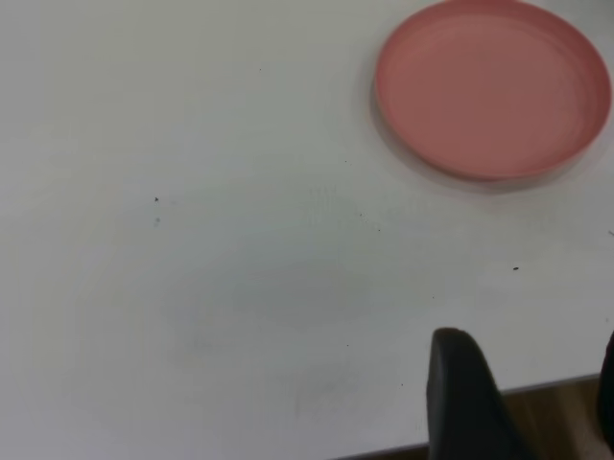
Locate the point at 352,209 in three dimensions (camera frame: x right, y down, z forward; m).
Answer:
(0.031, -0.022, 0.459)

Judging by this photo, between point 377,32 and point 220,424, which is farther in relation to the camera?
point 377,32

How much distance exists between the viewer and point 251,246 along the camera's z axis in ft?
1.45

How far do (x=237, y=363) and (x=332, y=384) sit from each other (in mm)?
67

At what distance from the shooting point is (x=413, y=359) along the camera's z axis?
0.41m

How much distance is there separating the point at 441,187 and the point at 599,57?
0.18 meters

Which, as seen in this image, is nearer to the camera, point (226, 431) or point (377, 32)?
point (226, 431)

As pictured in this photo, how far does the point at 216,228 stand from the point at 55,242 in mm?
118

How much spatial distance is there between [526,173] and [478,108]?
0.241 feet

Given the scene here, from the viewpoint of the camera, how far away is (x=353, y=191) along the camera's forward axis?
0.47m

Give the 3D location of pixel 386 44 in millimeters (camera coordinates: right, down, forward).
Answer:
(62, -164, 504)

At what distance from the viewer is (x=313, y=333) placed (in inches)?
16.48

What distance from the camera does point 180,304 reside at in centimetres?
42.3

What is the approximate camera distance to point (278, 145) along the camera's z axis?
48.1cm

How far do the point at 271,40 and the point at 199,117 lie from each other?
4.00 inches

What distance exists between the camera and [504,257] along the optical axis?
0.45m

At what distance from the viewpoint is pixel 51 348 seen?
40.8 cm

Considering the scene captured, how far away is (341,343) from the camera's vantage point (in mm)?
417

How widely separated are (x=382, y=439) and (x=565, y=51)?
1.206ft

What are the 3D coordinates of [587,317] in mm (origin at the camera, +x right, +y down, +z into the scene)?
(200, 59, 432)
